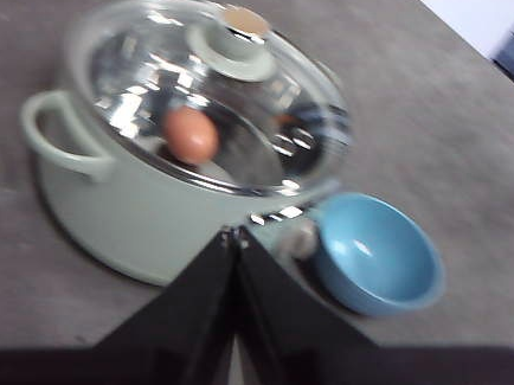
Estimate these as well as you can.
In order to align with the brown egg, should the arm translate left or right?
left
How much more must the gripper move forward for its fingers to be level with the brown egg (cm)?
30.8cm
